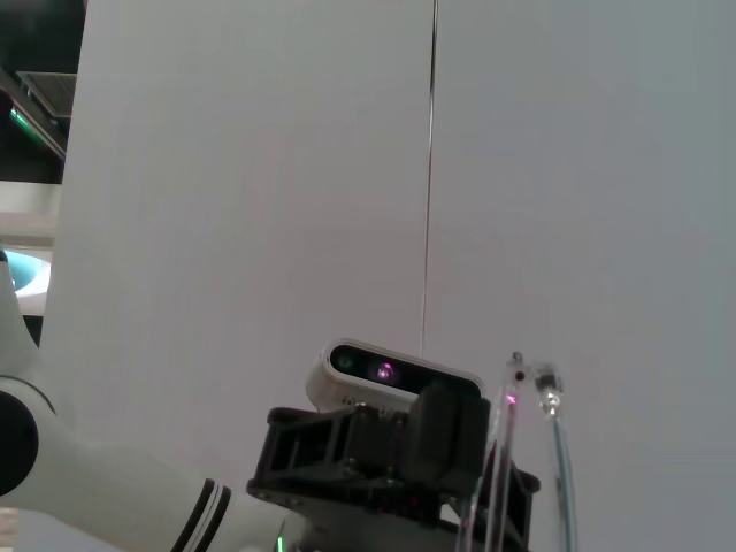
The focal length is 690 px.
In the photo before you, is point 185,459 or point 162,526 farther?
point 185,459

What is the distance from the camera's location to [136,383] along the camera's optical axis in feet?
2.356

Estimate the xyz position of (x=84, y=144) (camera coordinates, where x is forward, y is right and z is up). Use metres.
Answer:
(0.775, -0.321, 0.147)

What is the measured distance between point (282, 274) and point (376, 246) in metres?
0.105

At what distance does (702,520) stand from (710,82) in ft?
1.475

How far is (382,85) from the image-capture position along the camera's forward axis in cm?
77.1

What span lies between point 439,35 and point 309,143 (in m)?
0.189

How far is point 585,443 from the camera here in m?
0.693

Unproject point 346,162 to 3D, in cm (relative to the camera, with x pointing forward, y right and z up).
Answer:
(75.9, -3.2, 12.5)

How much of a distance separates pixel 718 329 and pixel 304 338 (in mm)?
417

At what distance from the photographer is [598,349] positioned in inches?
27.90

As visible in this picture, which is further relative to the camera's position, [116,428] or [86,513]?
[116,428]

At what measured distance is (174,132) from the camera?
2.540 feet

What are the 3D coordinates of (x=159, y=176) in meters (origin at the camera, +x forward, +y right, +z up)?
(0.765, -0.236, 0.110)

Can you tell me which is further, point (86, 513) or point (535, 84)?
point (535, 84)

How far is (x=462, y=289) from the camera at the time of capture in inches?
28.66

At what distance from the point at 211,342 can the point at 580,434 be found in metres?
0.386

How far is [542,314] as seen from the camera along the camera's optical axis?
0.719 m

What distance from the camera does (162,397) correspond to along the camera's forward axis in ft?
2.347

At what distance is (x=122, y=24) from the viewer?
2.631 feet

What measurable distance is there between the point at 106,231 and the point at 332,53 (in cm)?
31.5
